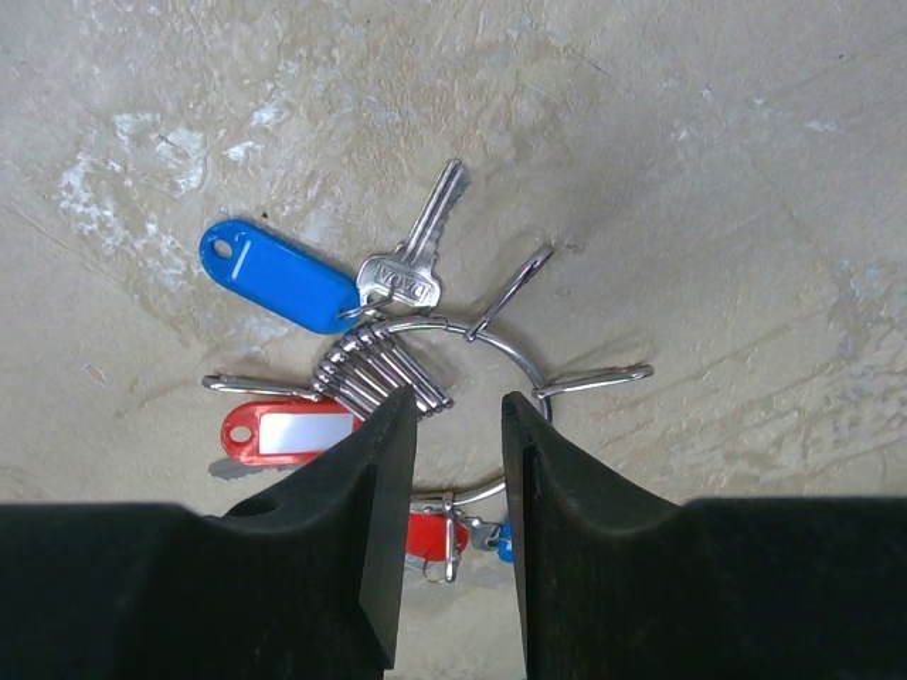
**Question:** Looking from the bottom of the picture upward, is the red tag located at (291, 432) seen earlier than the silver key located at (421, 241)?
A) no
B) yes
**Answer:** B

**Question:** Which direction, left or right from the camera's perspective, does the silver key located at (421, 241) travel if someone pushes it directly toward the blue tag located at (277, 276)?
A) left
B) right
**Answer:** A

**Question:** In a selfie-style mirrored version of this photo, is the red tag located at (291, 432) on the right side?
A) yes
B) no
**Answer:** A

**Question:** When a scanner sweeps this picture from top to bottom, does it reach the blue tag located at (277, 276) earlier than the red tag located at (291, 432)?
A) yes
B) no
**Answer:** A

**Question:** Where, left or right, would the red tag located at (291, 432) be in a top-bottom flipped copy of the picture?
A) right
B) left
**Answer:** B

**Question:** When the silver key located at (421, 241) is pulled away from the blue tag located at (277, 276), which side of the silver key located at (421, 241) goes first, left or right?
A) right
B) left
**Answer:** A

